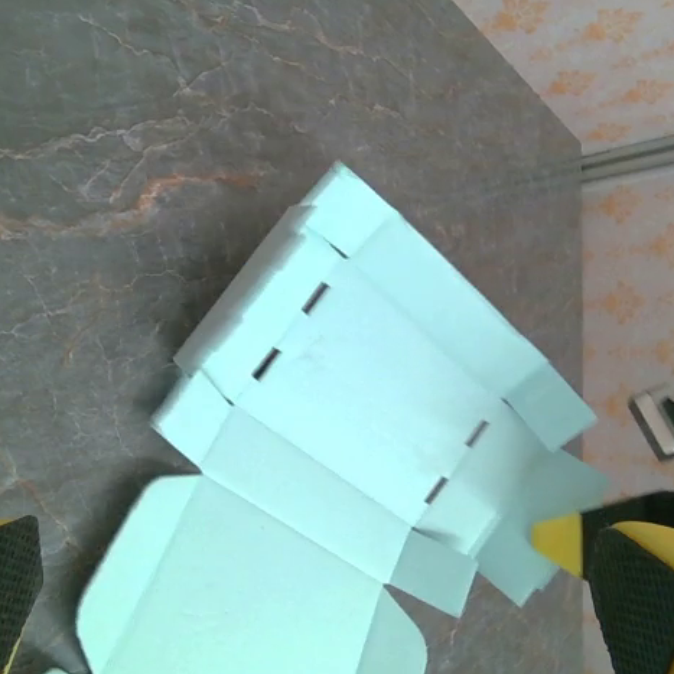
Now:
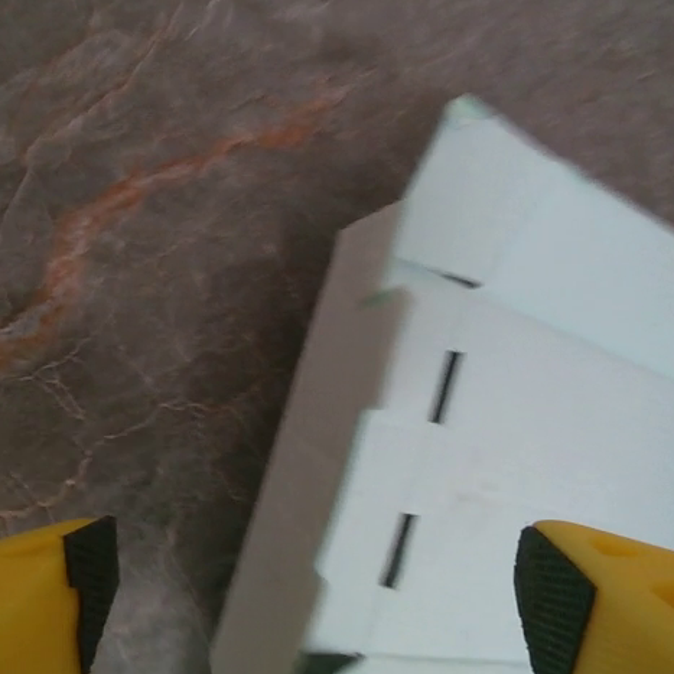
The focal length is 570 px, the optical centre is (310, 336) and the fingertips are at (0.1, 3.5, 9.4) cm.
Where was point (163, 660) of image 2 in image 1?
[142, 380]
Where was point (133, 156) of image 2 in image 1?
[180, 167]
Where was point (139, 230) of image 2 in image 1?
[176, 196]
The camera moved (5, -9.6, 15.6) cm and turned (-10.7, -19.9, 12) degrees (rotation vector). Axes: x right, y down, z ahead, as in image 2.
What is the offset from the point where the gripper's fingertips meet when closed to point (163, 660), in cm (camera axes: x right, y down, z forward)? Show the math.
Match in image 1: (142, 380)
Lens distortion: small
With the camera's turn undone = (142, 380) rotated by (10.7, 19.9, -12) degrees = (345, 286)
Shift in y = 286 - 660 = -374 px
Pixels from centre = 286 - 336 = -50 px
Depth = (focal length × move down - pixels from centre × move ahead) / shift = (570 × (-9.6) - (-50) × 15.6) / (-374) = (-5472 - (-780)) / (-374) = -4692 / (-374) = 12.5 cm
Right of the camera = (x - centre x) × depth / focal length = (163 - 310) × 12.5 / 570 = -3.2 cm
Down from the camera = (y - centre y) × depth / focal length = (660 - 336) × 12.5 / 570 = 7.1 cm
Offset = (right, down, depth) - fingertips = (-3.2, 7.1, 12.5) - (0.1, 3.5, 9.4) = (-3.3, 3.6, 3.1) cm
Is that point where the fingertips would close? no
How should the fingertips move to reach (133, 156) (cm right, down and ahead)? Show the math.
Match in image 1: (180, 167)
Lens distortion: small
With the camera's turn undone = (180, 167) rotated by (10.7, 19.9, -12) degrees = (332, 62)
Shift in x = 332 - 133 = 199 px
Pixels from centre = 332 - 310 = 22 px
Depth = (focal length × move right - pixels from centre × move ahead) / shift = (570 × 5 - 22 × 15.6) / 199 = (2850 - 343.2) / 199 = 2506.8 / 199 = 12.6 cm
Right of the camera = (x - centre x) × depth / focal length = (133 - 310) × 12.6 / 570 = -3.9 cm
Down from the camera = (y - centre y) × depth / focal length = (156 - 336) × 12.6 / 570 = -4.0 cm
Offset = (right, down, depth) - fingertips = (-3.9, -4.0, 12.6) - (0.1, 3.5, 9.4) = (-4.0, -7.5, 3.2) cm
Is that point where the fingertips would close? no
